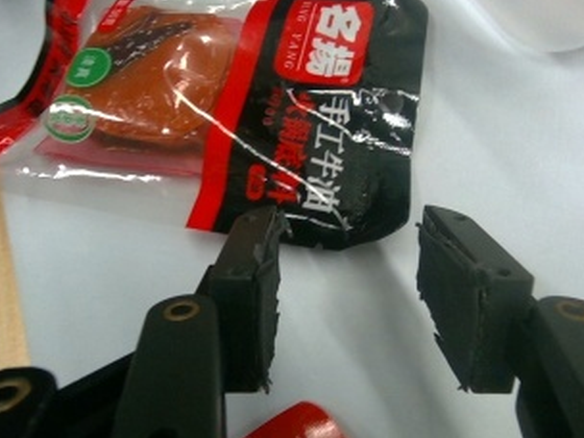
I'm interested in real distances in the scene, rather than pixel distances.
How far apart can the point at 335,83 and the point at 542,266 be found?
0.300ft

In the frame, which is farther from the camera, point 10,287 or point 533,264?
point 10,287

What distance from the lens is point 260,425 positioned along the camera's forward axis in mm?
120

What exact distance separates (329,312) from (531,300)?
0.070 m

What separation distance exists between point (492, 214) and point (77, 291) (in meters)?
0.141

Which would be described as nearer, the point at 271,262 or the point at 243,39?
the point at 271,262

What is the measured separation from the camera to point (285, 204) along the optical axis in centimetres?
13.1

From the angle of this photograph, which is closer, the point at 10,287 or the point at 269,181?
the point at 269,181

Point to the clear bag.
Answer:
(579,10)

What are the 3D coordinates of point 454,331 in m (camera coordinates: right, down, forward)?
(0.031, 0.022, 0.079)

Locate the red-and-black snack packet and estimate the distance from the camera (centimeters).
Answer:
(235,112), 14.1 centimeters

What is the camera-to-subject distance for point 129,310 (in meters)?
0.139

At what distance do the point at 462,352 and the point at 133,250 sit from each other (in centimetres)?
11.3

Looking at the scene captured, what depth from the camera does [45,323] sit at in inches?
5.57

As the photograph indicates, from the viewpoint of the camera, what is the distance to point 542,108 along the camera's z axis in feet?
0.476

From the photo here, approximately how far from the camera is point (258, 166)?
0.135 metres

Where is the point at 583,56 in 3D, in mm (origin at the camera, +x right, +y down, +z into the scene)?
(110, -61, 151)

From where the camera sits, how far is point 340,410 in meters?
0.118

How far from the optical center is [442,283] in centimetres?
8.5
